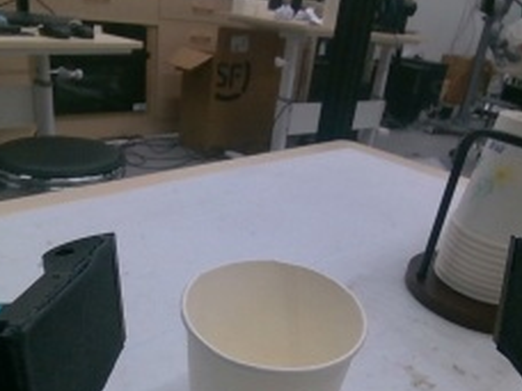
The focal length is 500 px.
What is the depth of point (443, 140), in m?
3.569
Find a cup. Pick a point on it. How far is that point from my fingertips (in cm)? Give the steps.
Where the fingertips would meet: at (308, 290), depth ≈ 11.4 cm
Cup: at (273, 318), depth ≈ 21.9 cm
Forward = object depth - fingertip depth = 21.9 - 11.4 = 10.5 cm
Right of the fingertips ≈ -0.6 cm
Down from the fingertips ≈ 1.9 cm
Total distance = √(forward² + right² + down²) = √(10.5² + (-0.6)² + 1.9²) = 10.7 cm
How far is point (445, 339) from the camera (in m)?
0.329
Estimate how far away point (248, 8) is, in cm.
233.2
